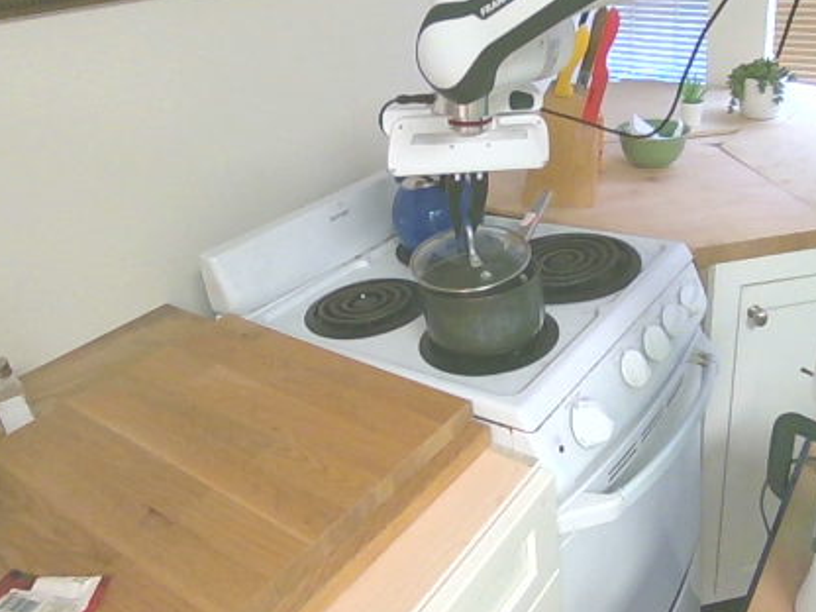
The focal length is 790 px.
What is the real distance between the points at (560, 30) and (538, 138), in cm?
17.0
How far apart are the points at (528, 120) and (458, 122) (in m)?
0.085
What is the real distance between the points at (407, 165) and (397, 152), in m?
0.021
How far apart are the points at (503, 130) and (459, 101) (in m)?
0.173
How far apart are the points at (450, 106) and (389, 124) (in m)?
0.081
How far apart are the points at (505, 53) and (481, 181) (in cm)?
27.1
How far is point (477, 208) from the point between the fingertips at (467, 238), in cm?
4.9
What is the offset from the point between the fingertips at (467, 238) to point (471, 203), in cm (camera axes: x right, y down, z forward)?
0.5, -4.4, -3.4
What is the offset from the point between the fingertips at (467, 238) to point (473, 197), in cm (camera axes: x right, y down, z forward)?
0.8, -5.2, -3.7
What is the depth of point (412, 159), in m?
0.945
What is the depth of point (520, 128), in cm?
95.3
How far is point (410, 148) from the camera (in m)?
0.938
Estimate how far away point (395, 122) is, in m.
0.923
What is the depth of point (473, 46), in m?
0.738
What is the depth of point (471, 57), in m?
0.744
